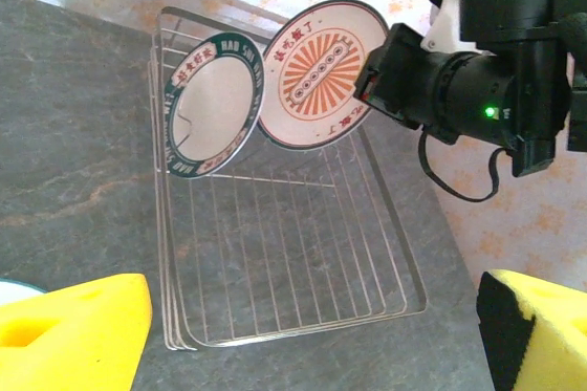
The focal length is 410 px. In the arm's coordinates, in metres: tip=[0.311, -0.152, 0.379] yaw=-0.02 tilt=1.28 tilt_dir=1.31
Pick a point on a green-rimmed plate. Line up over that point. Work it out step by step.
Green-rimmed plate: pixel (216, 105)
Spot straight below the gripper: below the image
Gap right in the image ≈ 0.049 m
Gap up in the image ≈ 0.310 m
Image right, in the arm's axes = (cos(yaw), sin(yaw)) = (cos(-0.02), sin(-0.02)) = (1.000, -0.020)
Image up, in the arm's axes = (-sin(yaw), cos(yaw)) = (0.020, 1.000)
Move = gap right × image right + gap up × image up = 0.049 × (1.000, -0.020) + 0.310 × (0.020, 1.000) = (0.055, 0.309) m
Goal = tip + move = (0.311, -0.152) + (0.055, 0.309) = (0.366, 0.157) m
Distance to move = √(0.055² + 0.309²) = 0.314 m
Lined up to begin with (within 0.02 m)? 0.314 ≥ 0.02, so no
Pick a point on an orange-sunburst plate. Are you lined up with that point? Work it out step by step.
Orange-sunburst plate: pixel (323, 73)
Spot straight below the gripper: below the image
Gap right in the image ≈ 0.128 m
Gap up in the image ≈ 0.329 m
Image right, in the arm's axes = (cos(yaw), sin(yaw)) = (cos(-0.02), sin(-0.02)) = (1.000, -0.020)
Image up, in the arm's axes = (-sin(yaw), cos(yaw)) = (0.020, 1.000)
Move = gap right × image right + gap up × image up = 0.128 × (1.000, -0.020) + 0.329 × (0.020, 1.000) = (0.135, 0.326) m
Goal = tip + move = (0.311, -0.152) + (0.135, 0.326) = (0.446, 0.174) m
Distance to move = √(0.135² + 0.326²) = 0.353 m
Lined up (within 0.02 m)? 0.353 ≥ 0.02, so no
